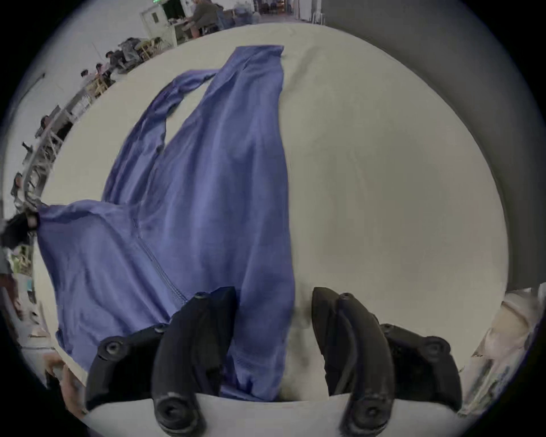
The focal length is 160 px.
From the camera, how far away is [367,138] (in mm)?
151

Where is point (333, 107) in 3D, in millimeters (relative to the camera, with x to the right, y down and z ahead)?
(78, -143, 167)

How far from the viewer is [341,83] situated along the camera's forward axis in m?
0.181

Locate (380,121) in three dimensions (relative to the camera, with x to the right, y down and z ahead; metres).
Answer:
(0.141, -0.127, 0.155)

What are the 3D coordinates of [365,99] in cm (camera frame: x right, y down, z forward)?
(13.6, -17.5, 16.8)

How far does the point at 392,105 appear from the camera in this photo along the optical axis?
0.545 ft

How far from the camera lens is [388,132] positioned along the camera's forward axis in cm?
14.9

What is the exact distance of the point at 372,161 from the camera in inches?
5.77

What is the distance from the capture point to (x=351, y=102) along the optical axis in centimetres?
16.6

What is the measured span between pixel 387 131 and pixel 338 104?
0.071 metres

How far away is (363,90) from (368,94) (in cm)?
1.3

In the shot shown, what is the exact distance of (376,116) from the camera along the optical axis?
0.157 meters

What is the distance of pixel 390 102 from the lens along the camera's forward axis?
0.553 ft

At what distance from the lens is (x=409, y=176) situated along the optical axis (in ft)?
0.436
